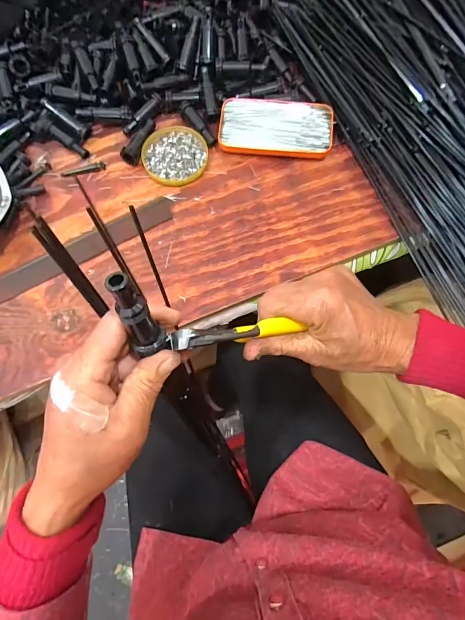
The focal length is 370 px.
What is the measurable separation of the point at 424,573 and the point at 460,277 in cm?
32.5

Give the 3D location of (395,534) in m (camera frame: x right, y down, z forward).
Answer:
(0.167, 0.231, 0.380)

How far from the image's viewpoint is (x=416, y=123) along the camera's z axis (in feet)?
1.48

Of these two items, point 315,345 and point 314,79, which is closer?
point 315,345

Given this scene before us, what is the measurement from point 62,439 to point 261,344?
14.6 centimetres

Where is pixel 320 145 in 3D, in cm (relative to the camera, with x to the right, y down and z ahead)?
(11.3, -21.1, 47.4)

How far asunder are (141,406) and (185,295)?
211mm

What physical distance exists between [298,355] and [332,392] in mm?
513

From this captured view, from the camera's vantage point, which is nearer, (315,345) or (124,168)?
(315,345)

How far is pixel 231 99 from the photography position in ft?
1.61

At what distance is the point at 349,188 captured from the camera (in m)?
0.47

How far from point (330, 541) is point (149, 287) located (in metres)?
0.31

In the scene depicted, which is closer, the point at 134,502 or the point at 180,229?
the point at 180,229

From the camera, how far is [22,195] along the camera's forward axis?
478 mm

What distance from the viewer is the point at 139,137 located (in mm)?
486

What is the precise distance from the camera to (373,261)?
47.3 cm

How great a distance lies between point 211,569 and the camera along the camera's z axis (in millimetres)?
377

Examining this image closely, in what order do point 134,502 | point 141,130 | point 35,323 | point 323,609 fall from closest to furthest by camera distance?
point 323,609 < point 35,323 < point 141,130 < point 134,502

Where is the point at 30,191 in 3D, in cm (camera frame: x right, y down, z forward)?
(-26.3, -15.4, 48.3)

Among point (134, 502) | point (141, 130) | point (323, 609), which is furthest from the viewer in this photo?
point (134, 502)

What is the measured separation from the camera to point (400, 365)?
0.921 feet

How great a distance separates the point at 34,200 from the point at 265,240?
12.01 inches

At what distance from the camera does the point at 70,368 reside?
22.7 cm
